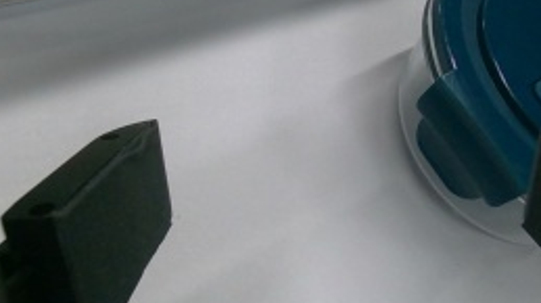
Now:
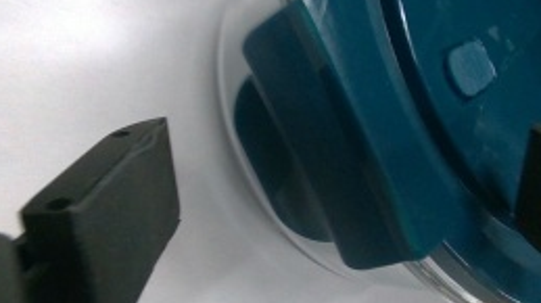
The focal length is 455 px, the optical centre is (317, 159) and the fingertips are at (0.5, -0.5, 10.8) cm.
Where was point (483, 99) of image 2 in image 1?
out of view
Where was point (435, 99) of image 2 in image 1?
[528, 112]
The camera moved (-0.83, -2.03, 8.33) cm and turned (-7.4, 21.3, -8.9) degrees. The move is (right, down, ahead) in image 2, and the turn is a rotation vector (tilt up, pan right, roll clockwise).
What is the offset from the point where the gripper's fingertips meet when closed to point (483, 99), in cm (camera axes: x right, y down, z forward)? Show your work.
In image 1: out of view, so can't triangulate
Depth by eye ≈ 10.6 cm
Right of the camera = (x - centre x) · depth / focal length = (483 - 317) · 10.6 / 455 = 3.9 cm
Down from the camera = (y - centre y) · depth / focal length = (99 - 159) · 10.6 / 455 = -1.4 cm
From the fingertips = (right, down, depth) - fingertips = (3.9, -1.4, 10.6) - (0.5, -0.5, 10.8) = (3.4, -0.9, -0.2) cm
Would closing now pinch that exact spot? maybe
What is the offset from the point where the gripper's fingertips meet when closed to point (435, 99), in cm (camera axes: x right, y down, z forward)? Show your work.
In image 1: (528, 112)
Lens distortion: small
With the camera's turn undone = (528, 112) rotated by (7.4, -21.3, 8.9) degrees = (356, 77)
Shift in x = 356 - 435 = -79 px
Pixels from centre = 356 - 317 = 39 px
Depth = (focal length · move right - pixels from centre · move ahead) / shift = (455 · (-0.83) - 39 · 8.33) / (-79) = (-377.65 - 324.87) / (-79) = -702.52 / (-79) = 8.9 cm
Right of the camera = (x - centre x) · depth / focal length = (435 - 317) · 8.9 / 455 = 2.3 cm
Down from the camera = (y - centre y) · depth / focal length = (99 - 159) · 8.9 / 455 = -1.2 cm
From the fingertips = (right, down, depth) - fingertips = (2.3, -1.2, 8.9) - (0.5, -0.5, 10.8) = (1.8, -0.7, -1.9) cm
Would closing now pinch that exact spot? maybe
